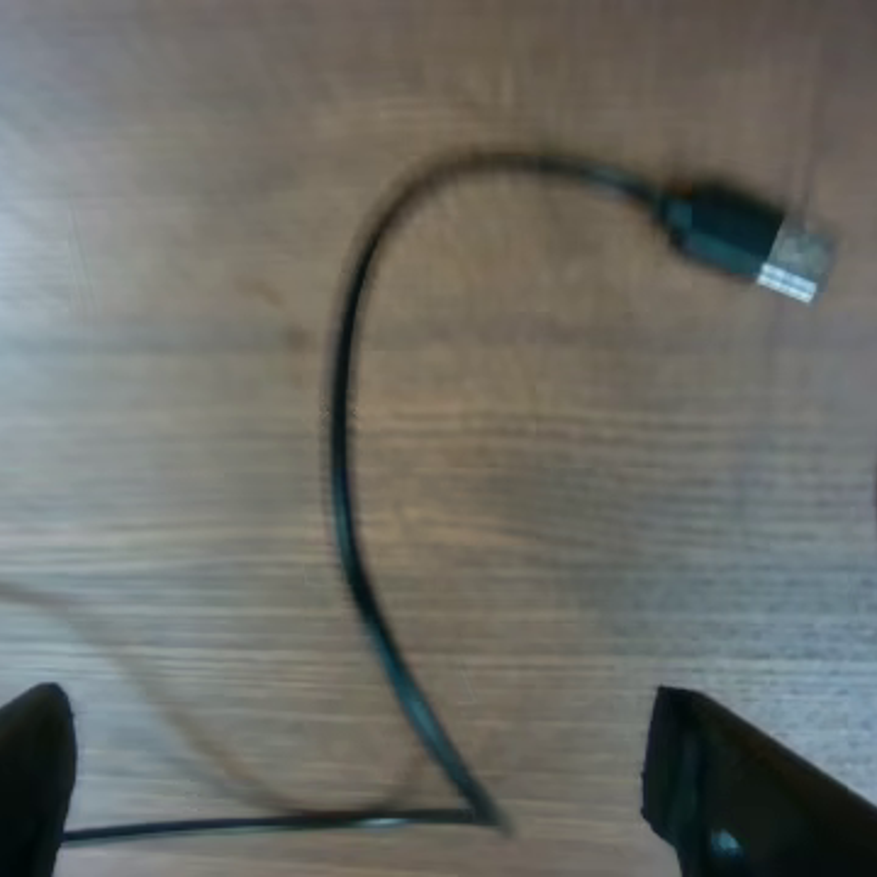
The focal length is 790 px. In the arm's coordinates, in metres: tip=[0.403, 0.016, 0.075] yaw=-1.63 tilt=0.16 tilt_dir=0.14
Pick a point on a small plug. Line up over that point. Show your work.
Small plug: at (734, 232)
Spot straight below the gripper: (386, 486)
Error right in the picture ≈ 0.069 m
Error up in the picture ≈ 0.056 m
Picture right, in the arm's axes = (cos(yaw), sin(yaw)) = (cos(-1.63), sin(-1.63)) = (-0.059, -0.998)
Picture up, in the arm's axes = (-sin(yaw), cos(yaw)) = (0.998, -0.059)
Move = error right * picture right + error up * picture up = 0.069 * (-0.059, -0.998) + 0.056 * (0.998, -0.059) = (0.052, -0.072) m
Goal = tip + move = (0.403, 0.016) + (0.052, -0.072) = (0.455, -0.056) m
Distance to move = sqrt(0.052^2 + (-0.072)^2) = 0.089 m
Lined up before the move (within 0.02 m)? 0.089 >= 0.02, so no
